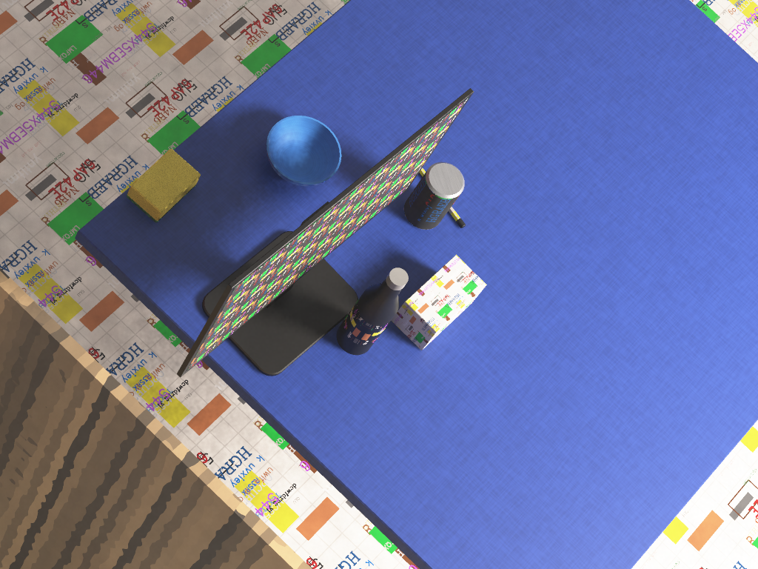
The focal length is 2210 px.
Which one's longer overall, the box at pixel [438, 302] or the sponge at pixel [163, 185]? -> box
Can you estimate how wide the box at pixel [438, 302] actually is? Measure in m. Just the number. -> 0.07
how wide the can at pixel [434, 195] is? Measure in m. Just the number. -> 0.06
Looking at the sponge at pixel [163, 185], how wide is it? Measure in m. Just the number. -> 0.07
Between the can at pixel [434, 195] and the sponge at pixel [163, 185], how far is it? Measure in m. Just the number. -> 0.43
